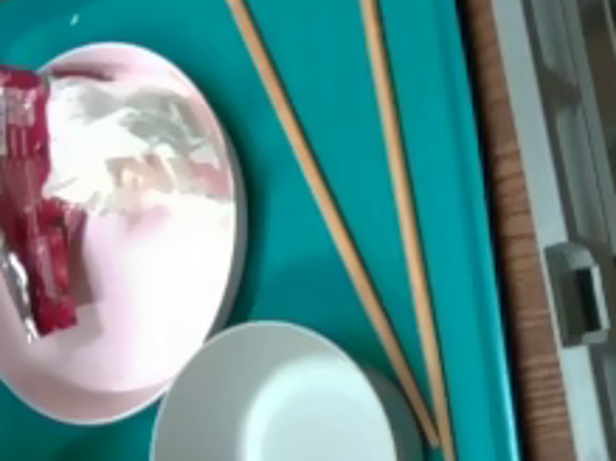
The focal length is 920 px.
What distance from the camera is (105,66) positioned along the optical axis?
48.4 cm

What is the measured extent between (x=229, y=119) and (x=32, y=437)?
0.666 ft

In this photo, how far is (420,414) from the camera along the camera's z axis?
0.370 meters

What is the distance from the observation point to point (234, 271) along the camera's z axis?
423mm

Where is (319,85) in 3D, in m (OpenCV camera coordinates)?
(0.008, -0.065, 0.429)

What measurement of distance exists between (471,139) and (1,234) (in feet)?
0.795

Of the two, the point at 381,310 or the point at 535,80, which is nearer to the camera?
the point at 535,80

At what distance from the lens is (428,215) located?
15.20 inches

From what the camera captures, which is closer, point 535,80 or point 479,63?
point 535,80

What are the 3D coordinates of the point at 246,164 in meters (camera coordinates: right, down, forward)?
(-0.026, -0.030, 0.446)

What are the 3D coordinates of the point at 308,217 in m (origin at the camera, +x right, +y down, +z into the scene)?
(0.002, -0.005, 0.422)

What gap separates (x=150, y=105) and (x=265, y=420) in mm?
158

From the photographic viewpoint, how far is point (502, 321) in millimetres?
350

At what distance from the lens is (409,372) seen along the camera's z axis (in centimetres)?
37.8

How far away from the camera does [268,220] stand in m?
0.434

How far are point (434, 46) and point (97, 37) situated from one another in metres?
0.203

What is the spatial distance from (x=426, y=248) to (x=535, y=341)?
63 mm

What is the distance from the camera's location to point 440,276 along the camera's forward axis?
0.379 m

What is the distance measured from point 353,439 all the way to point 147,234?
156mm

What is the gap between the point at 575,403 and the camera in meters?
0.240
